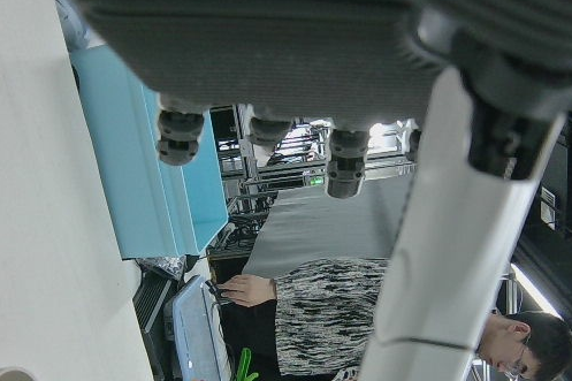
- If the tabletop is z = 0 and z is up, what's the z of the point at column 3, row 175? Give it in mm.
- About 0 mm.
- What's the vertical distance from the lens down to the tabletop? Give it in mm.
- About 369 mm.
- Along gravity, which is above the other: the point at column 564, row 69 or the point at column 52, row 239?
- The point at column 564, row 69.
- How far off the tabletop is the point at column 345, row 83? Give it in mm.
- About 368 mm.
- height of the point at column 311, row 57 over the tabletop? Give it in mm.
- About 363 mm.
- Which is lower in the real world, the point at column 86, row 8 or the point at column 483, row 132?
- The point at column 86, row 8.
